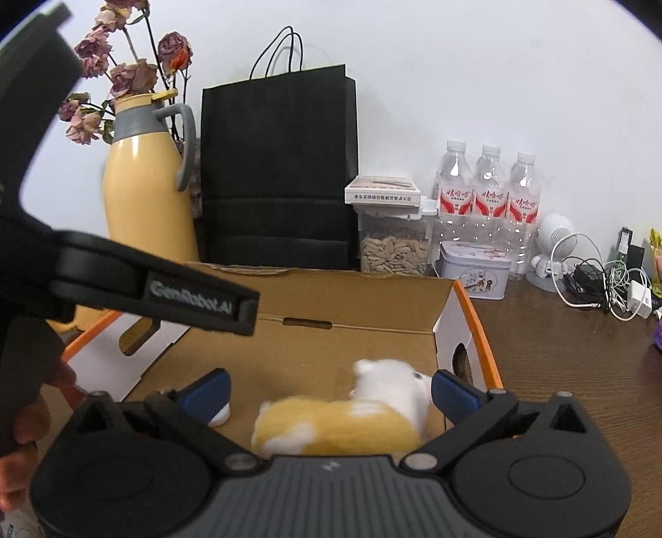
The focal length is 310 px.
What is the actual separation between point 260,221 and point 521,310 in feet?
1.38

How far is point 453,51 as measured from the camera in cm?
36.6

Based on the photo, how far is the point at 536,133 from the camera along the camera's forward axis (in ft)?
1.29

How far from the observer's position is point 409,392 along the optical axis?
0.624ft

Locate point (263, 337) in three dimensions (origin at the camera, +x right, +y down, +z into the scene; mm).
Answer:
(-77, 44, 336)

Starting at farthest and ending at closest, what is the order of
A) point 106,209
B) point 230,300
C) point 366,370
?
point 106,209
point 366,370
point 230,300

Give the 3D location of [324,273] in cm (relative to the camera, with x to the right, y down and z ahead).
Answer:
(-0.9, -2.6, 32.7)

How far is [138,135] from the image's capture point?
0.31m

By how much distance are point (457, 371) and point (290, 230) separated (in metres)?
0.33

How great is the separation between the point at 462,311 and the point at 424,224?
0.564 ft

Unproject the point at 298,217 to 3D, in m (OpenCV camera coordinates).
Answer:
(-0.051, -0.121, 0.448)

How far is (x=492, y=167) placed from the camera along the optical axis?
425 millimetres

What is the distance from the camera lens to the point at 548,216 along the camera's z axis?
42.8cm

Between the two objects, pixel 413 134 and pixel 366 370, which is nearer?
pixel 366 370

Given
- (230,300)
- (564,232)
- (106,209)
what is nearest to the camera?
(230,300)

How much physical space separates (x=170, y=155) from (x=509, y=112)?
21.44 inches

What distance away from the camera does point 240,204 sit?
0.46 metres

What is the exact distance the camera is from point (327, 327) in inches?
13.81

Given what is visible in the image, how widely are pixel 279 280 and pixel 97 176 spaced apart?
722mm

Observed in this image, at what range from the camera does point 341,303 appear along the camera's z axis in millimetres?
340

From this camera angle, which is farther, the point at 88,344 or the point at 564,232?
the point at 564,232

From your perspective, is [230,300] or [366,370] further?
[366,370]

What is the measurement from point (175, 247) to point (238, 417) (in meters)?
0.27
